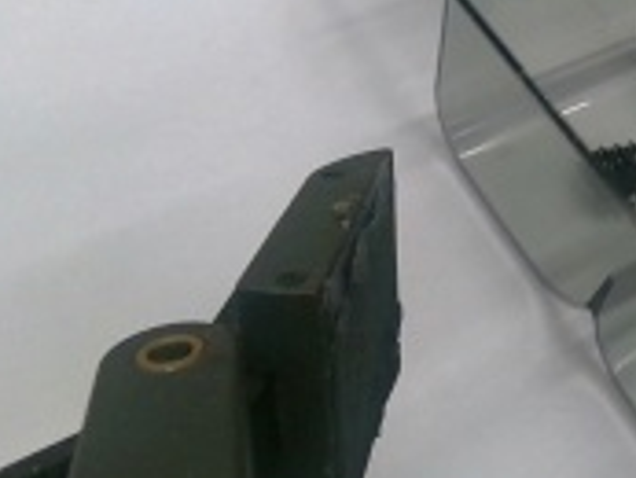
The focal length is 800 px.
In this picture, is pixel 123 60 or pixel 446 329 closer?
pixel 446 329

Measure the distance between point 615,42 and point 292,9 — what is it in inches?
3.24

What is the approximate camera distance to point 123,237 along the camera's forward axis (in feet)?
0.577

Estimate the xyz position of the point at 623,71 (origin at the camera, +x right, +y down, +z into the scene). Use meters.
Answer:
(0.077, -0.042, 0.190)

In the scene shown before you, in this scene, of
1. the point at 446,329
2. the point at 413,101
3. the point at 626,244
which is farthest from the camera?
the point at 413,101

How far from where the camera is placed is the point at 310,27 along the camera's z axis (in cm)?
20.3

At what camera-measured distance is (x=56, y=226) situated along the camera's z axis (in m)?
0.178

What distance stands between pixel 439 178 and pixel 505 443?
0.061 metres

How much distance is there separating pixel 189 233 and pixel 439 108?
2.34 inches

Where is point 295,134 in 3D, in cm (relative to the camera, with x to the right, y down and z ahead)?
(-0.4, -2.4, 18.7)

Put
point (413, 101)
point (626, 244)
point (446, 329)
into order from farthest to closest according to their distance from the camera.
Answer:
1. point (413, 101)
2. point (446, 329)
3. point (626, 244)

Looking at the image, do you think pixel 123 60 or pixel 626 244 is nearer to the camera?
pixel 626 244

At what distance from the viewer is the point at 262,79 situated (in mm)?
195

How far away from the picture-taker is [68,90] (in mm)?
195

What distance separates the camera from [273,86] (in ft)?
0.637

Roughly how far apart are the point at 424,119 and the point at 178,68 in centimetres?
5.9

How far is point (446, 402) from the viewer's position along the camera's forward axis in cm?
15.5

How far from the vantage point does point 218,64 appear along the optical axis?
0.198 metres

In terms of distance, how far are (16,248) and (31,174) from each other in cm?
1.8

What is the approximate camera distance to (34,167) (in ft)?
0.606

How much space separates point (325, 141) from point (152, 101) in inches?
1.59

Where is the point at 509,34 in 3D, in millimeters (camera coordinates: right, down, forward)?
(42, -45, 170)

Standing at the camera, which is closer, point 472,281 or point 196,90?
point 472,281
